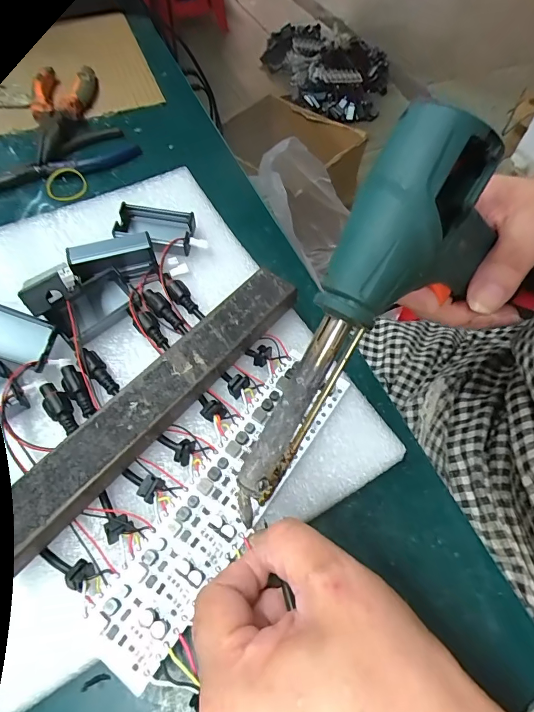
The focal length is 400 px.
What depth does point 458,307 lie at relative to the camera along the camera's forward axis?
8.43 inches

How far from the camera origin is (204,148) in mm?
369

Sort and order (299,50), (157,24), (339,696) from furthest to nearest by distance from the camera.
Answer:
(299,50)
(157,24)
(339,696)

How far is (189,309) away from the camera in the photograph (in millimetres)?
262

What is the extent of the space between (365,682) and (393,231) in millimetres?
147

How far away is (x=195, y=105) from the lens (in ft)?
1.309

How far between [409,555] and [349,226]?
166 mm

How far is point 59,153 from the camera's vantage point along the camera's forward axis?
0.349m

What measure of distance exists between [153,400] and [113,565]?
0.078 metres

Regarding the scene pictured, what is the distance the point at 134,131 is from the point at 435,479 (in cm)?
38.3

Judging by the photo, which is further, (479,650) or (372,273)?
(479,650)

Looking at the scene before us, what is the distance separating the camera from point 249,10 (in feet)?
5.326

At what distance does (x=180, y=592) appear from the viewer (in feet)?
0.602

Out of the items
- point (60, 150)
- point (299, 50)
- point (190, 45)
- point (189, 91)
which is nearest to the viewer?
point (60, 150)

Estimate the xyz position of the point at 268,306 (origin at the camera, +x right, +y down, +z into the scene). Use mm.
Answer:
(1, -30, 245)

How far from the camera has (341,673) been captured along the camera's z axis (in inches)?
4.71

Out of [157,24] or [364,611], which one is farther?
[157,24]

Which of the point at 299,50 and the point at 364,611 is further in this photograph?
the point at 299,50

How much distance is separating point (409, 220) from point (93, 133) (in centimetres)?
33.5

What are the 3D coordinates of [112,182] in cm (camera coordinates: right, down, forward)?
(-13.4, -15.0, 35.1)

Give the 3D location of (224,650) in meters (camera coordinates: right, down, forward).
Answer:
(-0.014, 0.095, 0.131)

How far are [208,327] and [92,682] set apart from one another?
178 mm

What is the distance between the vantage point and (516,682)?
18.1 centimetres
